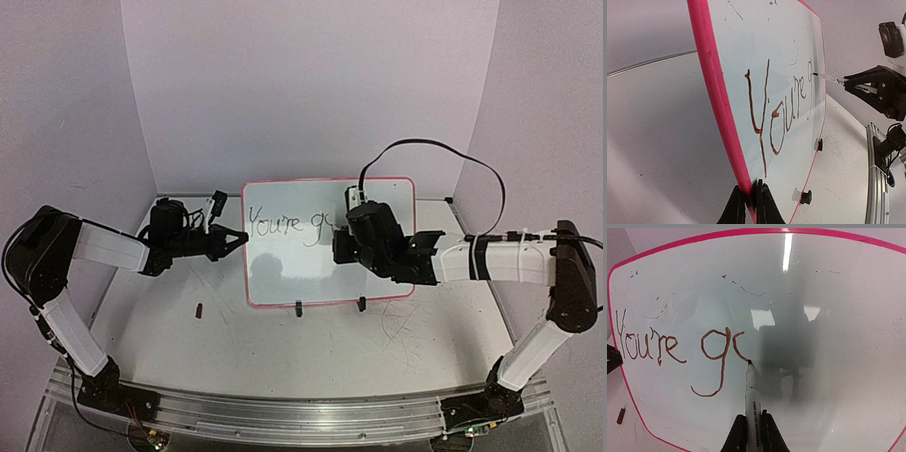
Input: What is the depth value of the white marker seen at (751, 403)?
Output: It's 0.095 meters away.
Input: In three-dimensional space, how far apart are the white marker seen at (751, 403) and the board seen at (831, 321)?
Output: 0.086 meters
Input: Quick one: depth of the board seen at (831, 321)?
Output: Roughly 0.116 meters from the viewpoint.
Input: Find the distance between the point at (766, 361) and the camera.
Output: About 0.137 meters.
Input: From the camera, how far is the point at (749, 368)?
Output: I'd say 0.140 meters.
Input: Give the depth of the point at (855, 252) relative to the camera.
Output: Around 0.095 meters.
